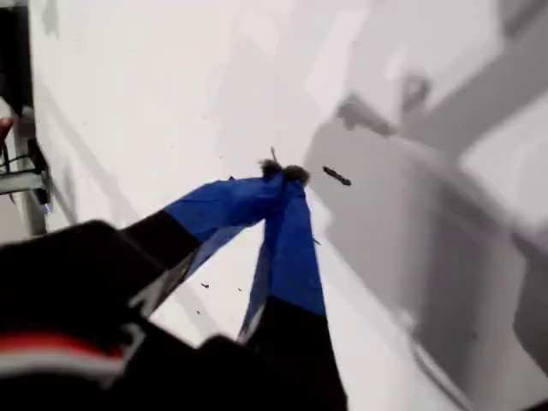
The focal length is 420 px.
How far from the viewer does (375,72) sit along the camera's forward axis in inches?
6.13

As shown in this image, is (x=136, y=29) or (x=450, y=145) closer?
(x=450, y=145)

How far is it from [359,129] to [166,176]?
0.573 feet

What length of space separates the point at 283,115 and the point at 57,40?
34.0 cm

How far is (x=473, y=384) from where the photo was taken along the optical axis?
0.149m

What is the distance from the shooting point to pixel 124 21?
295mm

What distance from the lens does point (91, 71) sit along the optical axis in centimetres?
37.0

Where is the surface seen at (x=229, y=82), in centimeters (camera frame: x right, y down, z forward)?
(-2.2, -6.5, 22.2)

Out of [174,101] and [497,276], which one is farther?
[174,101]

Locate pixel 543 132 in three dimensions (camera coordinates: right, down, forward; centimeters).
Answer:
(7.7, -2.1, 12.0)

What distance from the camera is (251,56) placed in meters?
0.205

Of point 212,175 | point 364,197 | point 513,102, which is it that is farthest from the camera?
point 212,175

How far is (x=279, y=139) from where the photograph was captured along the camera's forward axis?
0.200 m

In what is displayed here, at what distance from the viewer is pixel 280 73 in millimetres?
192

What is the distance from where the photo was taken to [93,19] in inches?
13.15

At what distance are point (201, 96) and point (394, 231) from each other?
142 mm

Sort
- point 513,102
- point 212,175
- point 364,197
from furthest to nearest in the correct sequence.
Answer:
point 212,175 > point 364,197 > point 513,102

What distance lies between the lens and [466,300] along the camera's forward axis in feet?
0.476

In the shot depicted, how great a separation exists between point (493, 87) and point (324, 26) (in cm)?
7.2

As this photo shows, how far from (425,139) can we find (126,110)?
0.254m

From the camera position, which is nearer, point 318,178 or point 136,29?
point 318,178

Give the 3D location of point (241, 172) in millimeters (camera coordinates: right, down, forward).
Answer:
(-16, -18, 229)
